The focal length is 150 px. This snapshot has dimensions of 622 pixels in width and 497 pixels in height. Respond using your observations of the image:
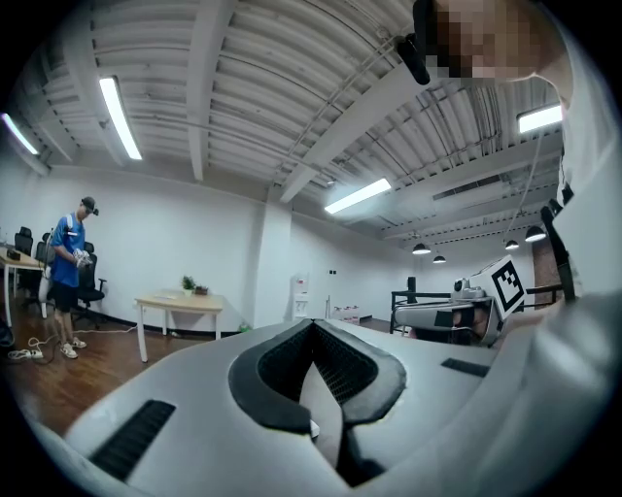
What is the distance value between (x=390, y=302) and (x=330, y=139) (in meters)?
5.336

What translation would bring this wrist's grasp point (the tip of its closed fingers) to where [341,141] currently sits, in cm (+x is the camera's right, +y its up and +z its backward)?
(32.3, 123.6, -129.2)

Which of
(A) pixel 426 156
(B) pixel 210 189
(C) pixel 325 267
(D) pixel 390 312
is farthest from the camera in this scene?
(D) pixel 390 312

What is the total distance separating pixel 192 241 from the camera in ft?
6.782

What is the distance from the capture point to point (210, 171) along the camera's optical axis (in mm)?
2237

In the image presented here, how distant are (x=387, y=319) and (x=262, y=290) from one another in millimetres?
4414

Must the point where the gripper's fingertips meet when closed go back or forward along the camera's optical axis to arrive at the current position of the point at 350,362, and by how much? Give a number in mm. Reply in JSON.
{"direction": "back", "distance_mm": 46}

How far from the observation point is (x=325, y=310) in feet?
10.744

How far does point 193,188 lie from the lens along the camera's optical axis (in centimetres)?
212.8

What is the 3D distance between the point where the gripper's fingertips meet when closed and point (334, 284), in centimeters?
357.7

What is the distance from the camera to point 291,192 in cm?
249.3

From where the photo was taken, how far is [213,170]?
7.428ft

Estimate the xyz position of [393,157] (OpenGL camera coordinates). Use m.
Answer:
(1.252, 1.386, -1.881)

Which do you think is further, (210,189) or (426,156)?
(210,189)

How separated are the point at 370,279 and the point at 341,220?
79.72 inches

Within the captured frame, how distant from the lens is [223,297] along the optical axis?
222.0cm

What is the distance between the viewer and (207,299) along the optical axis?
1719mm

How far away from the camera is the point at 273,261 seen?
2590 millimetres

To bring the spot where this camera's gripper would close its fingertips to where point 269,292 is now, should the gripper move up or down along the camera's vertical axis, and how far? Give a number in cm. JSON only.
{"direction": "down", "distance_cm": 74.8}

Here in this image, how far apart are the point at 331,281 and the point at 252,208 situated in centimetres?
245.1

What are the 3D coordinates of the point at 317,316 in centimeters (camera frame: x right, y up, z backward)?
(12.5, -158.6, -313.8)

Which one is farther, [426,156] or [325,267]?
[325,267]

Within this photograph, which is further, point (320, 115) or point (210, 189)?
point (210, 189)

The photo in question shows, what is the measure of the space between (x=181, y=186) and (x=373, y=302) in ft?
18.377

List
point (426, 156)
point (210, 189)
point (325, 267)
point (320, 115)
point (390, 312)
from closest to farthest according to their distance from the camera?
point (320, 115)
point (426, 156)
point (210, 189)
point (325, 267)
point (390, 312)

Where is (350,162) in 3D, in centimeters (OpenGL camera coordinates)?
(62.3, 137.7, -213.8)

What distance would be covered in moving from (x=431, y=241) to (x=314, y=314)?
5.190 metres
